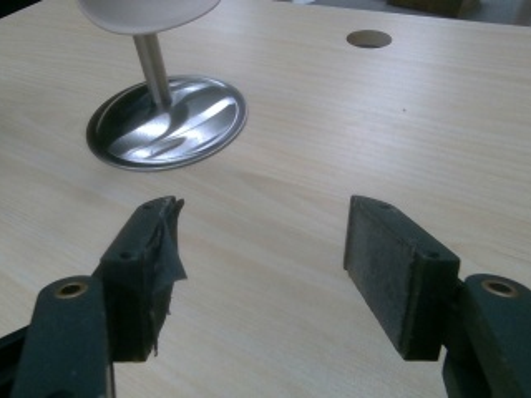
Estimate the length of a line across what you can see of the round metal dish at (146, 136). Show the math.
Real size ≈ 14.3 cm
Opposite edges: (89, 139), (246, 108)
Size in the image = √((246 − 89)² + (139 − 108)²) = 160 px
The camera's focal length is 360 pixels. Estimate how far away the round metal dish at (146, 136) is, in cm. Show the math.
Distance = focal length × real size ÷ size in the image = 360 × 14.3 ÷ 160 = 32.2 cm
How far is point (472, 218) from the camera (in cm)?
22.9
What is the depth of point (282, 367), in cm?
18.0
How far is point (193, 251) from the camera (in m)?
0.23
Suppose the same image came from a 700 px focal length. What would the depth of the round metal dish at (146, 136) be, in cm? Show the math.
Distance = focal length × real size ÷ size in the image = 700 × 14.3 ÷ 160 = 62.6 cm
